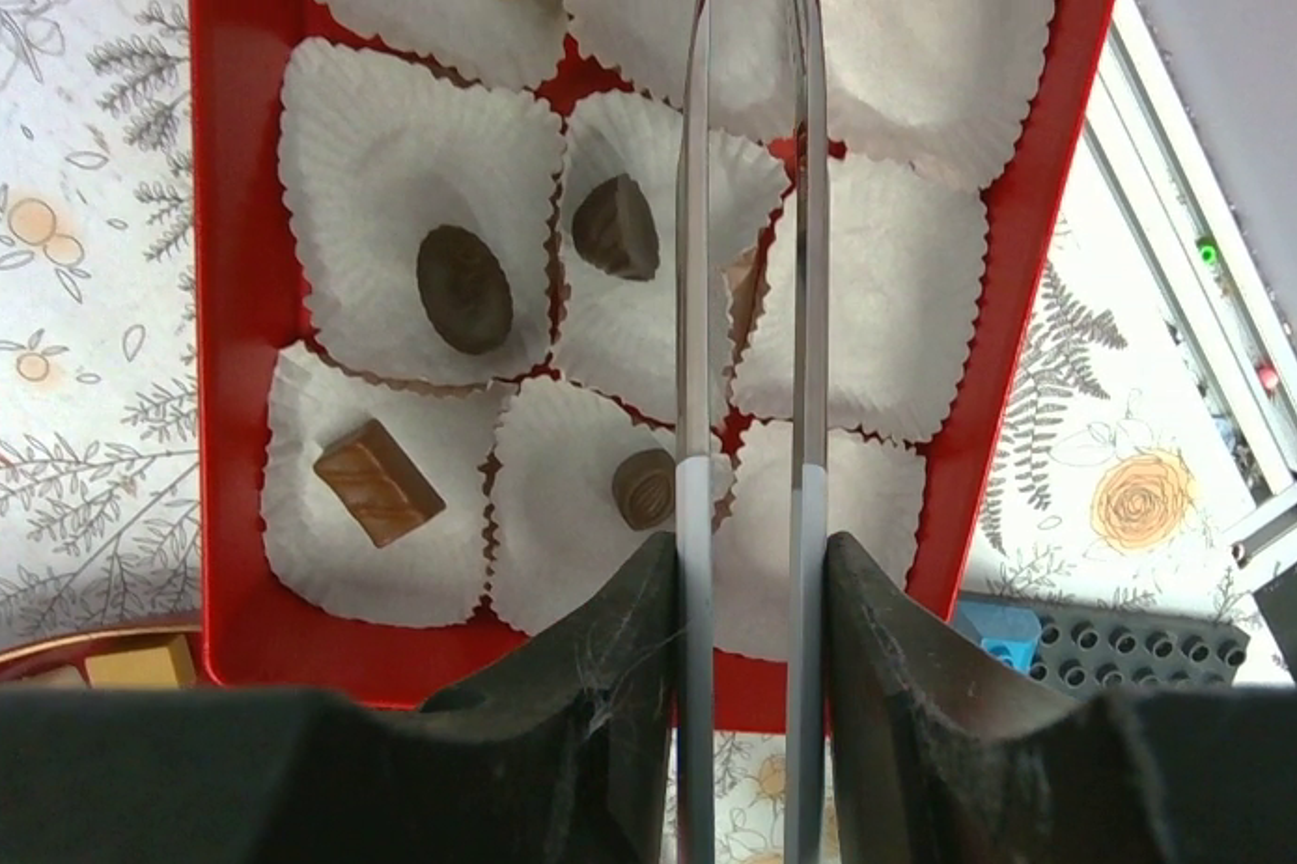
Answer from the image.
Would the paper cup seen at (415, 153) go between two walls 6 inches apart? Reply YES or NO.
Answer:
YES.
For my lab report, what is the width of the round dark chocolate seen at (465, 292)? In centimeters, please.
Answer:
2.4 centimeters.
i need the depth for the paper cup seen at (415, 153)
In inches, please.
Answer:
8.9 inches.
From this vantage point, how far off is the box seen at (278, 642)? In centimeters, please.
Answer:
23.1 centimeters.
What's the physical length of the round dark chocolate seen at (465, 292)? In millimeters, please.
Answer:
36 millimeters.
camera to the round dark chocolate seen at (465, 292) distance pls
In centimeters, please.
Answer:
23.0 centimeters.
